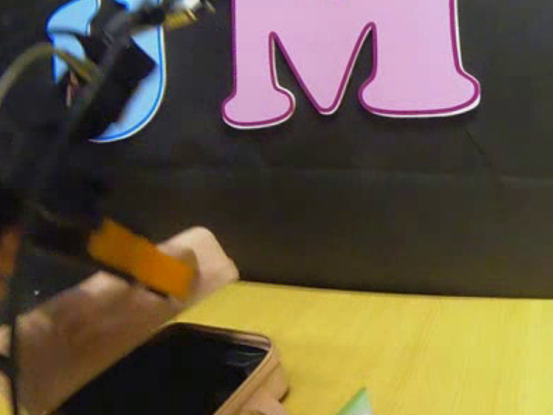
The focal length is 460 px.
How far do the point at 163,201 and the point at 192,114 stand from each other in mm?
192

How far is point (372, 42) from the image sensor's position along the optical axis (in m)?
0.53

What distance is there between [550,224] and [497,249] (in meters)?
0.09

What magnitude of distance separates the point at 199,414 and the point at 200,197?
0.39 metres

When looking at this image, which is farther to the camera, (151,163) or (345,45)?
(151,163)

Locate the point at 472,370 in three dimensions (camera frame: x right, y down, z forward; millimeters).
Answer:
(222, 227, 476)

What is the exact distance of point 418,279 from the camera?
0.65 m

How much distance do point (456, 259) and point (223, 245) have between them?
40.2 cm

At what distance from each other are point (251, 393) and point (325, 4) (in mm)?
520

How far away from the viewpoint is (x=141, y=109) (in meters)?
0.71

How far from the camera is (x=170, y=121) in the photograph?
0.71 meters

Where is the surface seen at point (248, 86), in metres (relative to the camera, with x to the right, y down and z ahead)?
(-0.052, -0.185, 0.620)

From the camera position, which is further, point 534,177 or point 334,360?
point 334,360

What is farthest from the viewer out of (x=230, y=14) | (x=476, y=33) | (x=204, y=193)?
(x=204, y=193)

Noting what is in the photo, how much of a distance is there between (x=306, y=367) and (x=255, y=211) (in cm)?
27.9

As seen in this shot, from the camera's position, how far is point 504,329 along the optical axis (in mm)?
534

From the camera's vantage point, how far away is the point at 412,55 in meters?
0.51

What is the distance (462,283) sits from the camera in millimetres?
621

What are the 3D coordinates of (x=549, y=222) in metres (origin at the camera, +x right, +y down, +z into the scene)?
(0.356, 0.022, 0.513)

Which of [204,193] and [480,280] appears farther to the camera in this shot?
[204,193]

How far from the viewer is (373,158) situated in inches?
23.14

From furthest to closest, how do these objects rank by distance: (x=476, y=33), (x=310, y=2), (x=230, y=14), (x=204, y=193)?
(x=204, y=193) → (x=230, y=14) → (x=310, y=2) → (x=476, y=33)

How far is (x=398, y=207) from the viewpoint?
0.61 m
